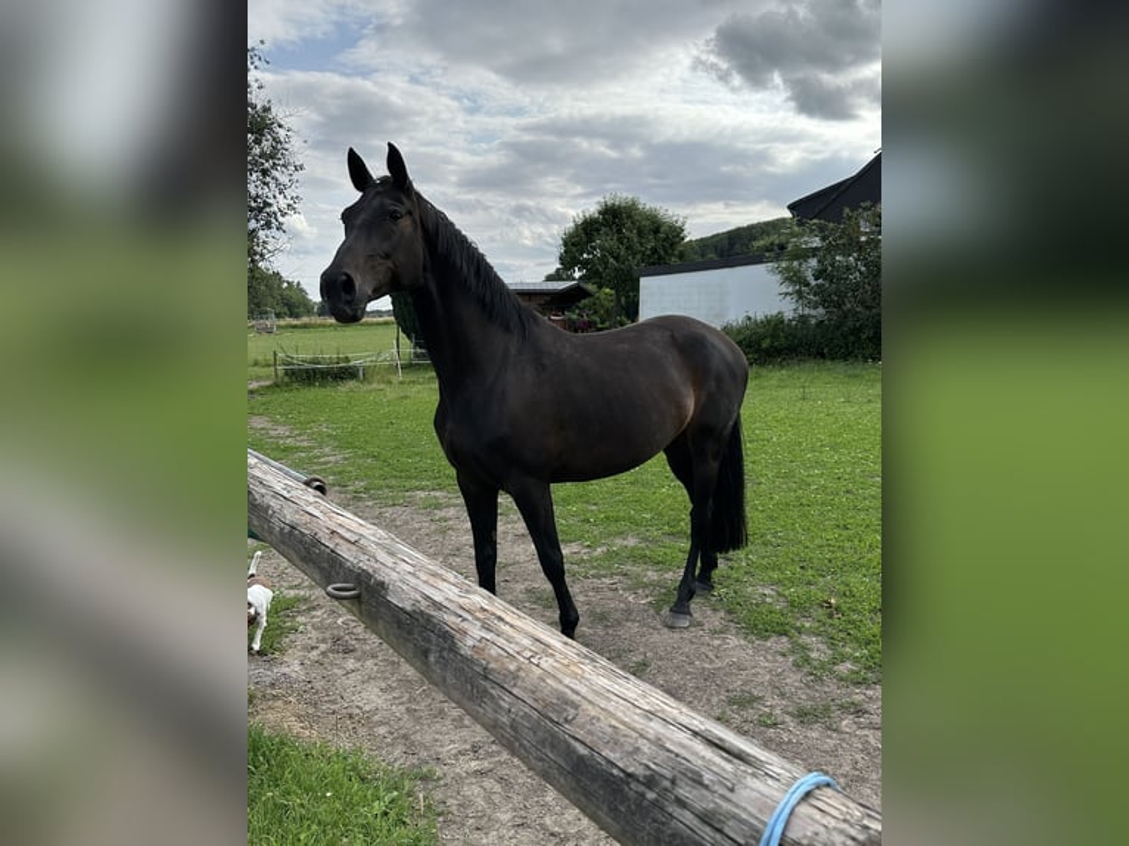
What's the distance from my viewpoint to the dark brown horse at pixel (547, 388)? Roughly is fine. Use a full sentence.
The dark brown horse at pixel (547, 388) appears at a camera distance of 135in.
